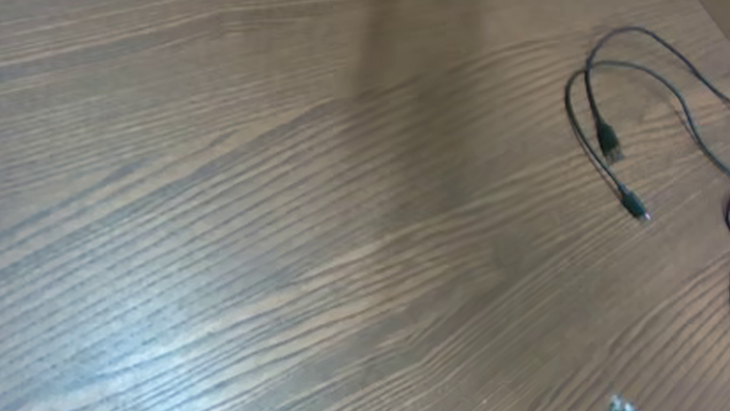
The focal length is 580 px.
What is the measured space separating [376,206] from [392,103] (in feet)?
0.336

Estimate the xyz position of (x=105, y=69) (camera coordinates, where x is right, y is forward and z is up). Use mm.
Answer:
(-184, 405, 96)

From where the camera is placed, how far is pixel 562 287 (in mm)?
493

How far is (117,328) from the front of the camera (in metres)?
0.335

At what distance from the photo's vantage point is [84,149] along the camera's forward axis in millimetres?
374

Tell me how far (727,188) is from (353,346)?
0.493 meters

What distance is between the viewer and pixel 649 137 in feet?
2.071

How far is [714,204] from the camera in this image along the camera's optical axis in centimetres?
63.1

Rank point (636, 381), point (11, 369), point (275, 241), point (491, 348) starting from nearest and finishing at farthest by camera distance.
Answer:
1. point (11, 369)
2. point (275, 241)
3. point (491, 348)
4. point (636, 381)

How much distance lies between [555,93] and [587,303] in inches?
8.72

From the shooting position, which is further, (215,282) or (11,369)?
(215,282)

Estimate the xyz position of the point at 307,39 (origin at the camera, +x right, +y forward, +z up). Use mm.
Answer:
(-49, 494, 139)

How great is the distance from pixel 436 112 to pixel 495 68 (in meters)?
0.100

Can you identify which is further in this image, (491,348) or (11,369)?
(491,348)

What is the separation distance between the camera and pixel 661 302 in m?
0.535

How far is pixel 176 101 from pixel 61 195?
0.108 meters

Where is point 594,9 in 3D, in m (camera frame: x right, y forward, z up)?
(0.263, 0.693, 0.224)

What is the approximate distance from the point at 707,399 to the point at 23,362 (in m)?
0.538

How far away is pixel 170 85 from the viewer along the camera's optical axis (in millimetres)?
421

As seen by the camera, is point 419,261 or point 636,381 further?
point 636,381

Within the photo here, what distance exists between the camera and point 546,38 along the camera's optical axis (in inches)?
24.87

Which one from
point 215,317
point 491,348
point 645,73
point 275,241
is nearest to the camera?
point 215,317

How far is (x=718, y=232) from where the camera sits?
61.3 centimetres
